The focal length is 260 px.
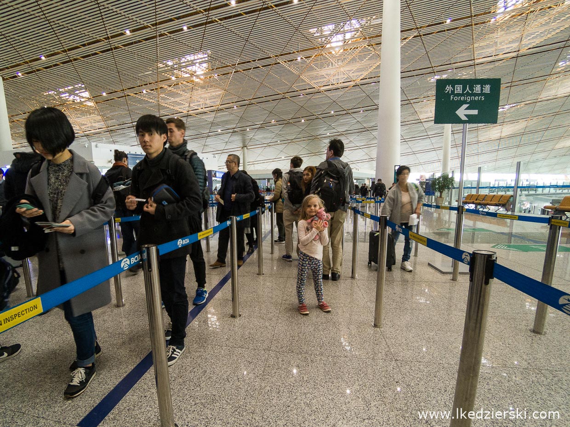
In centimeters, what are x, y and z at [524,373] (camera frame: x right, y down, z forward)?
(181, 121, 198)

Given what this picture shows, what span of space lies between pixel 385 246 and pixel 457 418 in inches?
55.8

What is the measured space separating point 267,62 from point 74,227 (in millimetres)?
20514

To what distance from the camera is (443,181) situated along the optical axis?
19656 millimetres

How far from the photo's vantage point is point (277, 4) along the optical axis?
13.8 meters

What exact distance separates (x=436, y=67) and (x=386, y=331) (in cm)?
2550

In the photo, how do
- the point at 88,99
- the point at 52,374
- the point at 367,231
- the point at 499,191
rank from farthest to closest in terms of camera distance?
the point at 88,99 → the point at 499,191 → the point at 367,231 → the point at 52,374

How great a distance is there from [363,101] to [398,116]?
17.3 meters

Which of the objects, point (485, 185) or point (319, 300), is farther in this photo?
point (485, 185)

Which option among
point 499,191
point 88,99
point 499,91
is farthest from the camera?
point 88,99

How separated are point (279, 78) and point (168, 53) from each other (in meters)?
8.59

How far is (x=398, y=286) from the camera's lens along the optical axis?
3.75 metres

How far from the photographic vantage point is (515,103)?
103 feet

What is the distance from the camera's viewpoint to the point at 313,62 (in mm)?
19828

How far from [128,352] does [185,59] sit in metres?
19.7

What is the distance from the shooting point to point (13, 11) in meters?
11.7

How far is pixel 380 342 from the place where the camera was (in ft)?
7.85

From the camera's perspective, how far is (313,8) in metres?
14.2

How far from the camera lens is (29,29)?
12.8m

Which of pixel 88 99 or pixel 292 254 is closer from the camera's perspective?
pixel 292 254

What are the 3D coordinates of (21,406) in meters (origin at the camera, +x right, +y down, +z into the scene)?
(-1.74, 1.28, 1.73)

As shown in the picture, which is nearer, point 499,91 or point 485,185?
point 499,91

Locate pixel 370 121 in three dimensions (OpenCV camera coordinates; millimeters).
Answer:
(10859, -11679, 33281)
